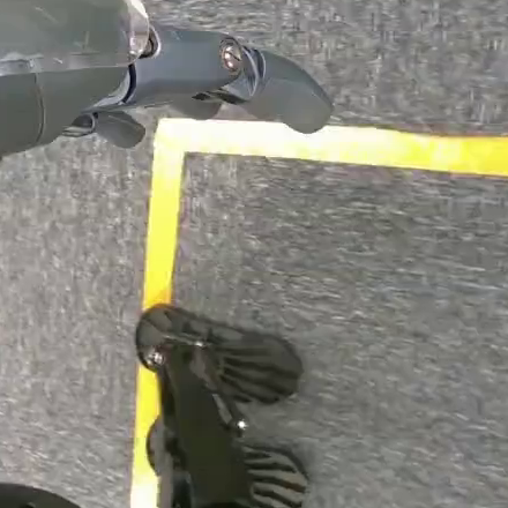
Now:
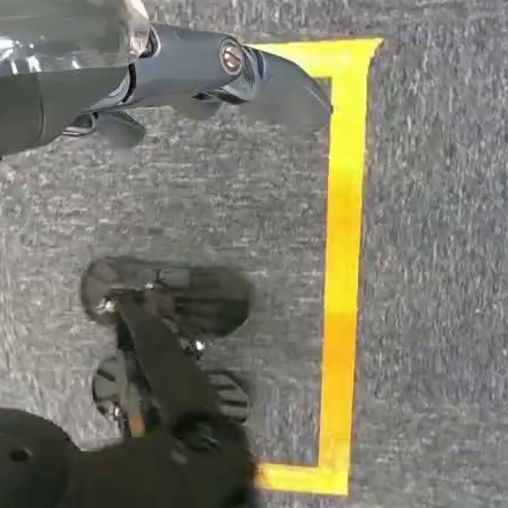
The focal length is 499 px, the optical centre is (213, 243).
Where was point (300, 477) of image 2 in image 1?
out of view
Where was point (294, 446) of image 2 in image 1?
out of view
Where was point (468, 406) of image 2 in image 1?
out of view
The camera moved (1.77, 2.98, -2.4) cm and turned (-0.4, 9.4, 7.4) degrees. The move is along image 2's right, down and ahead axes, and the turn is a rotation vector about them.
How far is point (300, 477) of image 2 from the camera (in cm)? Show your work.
Match in image 1: out of view, so can't triangulate
Estimated depth: about 30.1 cm
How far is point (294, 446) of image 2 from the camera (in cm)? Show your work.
Match in image 1: out of view, so can't triangulate
Estimated depth: about 29.8 cm
